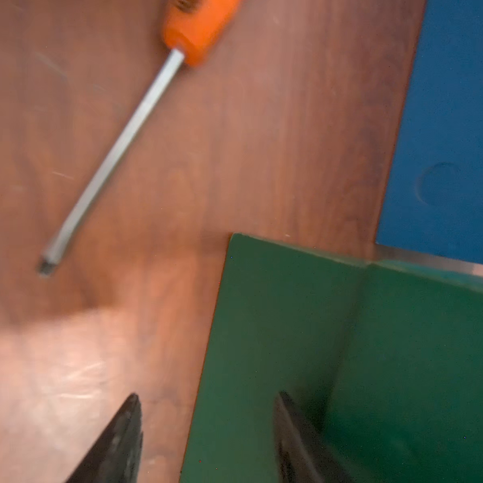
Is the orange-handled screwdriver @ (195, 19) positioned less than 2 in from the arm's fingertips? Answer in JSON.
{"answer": false}

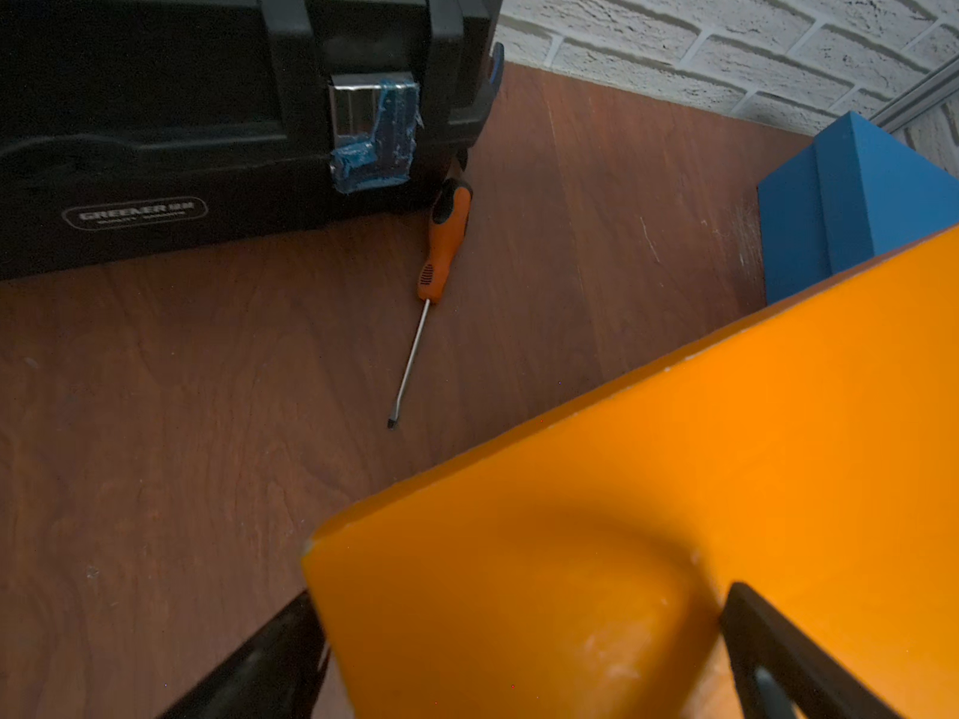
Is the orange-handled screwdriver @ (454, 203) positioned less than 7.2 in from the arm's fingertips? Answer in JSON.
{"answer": false}

